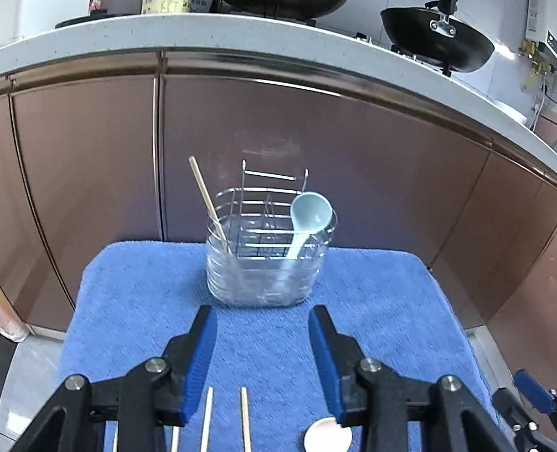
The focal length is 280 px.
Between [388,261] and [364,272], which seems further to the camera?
[388,261]

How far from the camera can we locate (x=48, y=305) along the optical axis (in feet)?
1.651

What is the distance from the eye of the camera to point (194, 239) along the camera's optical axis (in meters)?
0.446

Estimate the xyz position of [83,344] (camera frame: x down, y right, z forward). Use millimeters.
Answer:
(142, -234, 254)

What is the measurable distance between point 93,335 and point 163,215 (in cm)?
21.2

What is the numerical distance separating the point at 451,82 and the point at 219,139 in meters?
0.354

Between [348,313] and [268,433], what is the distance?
20.3cm

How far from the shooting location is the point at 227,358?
0.292 meters

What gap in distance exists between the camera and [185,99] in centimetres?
31.2

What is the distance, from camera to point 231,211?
42.2 cm

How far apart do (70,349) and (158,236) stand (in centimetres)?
23.6

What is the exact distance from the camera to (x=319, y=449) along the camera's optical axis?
0.207 m

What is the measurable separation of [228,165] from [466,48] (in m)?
0.615

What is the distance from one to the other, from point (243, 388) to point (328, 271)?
235 mm

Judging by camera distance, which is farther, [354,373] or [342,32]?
[342,32]

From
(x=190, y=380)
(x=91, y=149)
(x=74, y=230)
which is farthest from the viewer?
(x=74, y=230)

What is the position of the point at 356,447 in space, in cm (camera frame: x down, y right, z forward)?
(23.5, 8.8, 22.1)

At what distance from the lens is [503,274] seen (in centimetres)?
67.9

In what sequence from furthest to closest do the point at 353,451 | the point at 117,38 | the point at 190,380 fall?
the point at 117,38, the point at 353,451, the point at 190,380

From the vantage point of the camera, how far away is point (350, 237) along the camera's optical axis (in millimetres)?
489

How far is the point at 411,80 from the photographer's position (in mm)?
317

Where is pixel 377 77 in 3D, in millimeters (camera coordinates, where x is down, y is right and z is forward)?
(-195, 131, 314)
